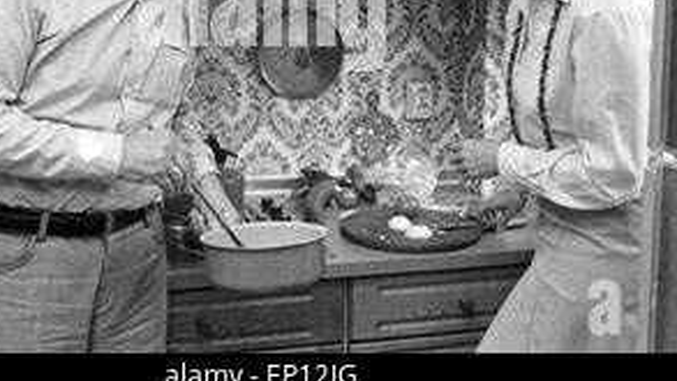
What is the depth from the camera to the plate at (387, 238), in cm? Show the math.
Edges: (339, 224), (482, 237)
Real size across the view ≈ 32.7 cm
Size in pixels = √((482 - 339)² + (237 - 224)²) = 144 px
Focal length ≈ 1090 px
Distance = focal length · real size / size in pixels = 1090 · 32.7 / 144 = 247.5 cm
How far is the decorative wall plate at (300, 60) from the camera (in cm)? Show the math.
Edges: (300, 10), (300, 99)
Real size across the view ≈ 24.1 cm
Size in pixels = 99 - 10 = 89 px
Distance = focal length · real size / size in pixels = 1090 · 24.1 / 89 = 295.2 cm
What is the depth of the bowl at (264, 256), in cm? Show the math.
Edges: (203, 255), (325, 255)
Real size across the view ≈ 21.4 cm
Size in pixels = 325 - 203 = 122 px
Distance = focal length · real size / size in pixels = 1090 · 21.4 / 122 = 191.2 cm
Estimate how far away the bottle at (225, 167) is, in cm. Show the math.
Edges: (212, 134), (243, 213)
Real size across the view ≈ 20.0 cm
Size in pixels = √((243 - 212)² + (213 - 134)²) = 85 px
Distance = focal length · real size / size in pixels = 1090 · 20.0 / 85 = 256.5 cm
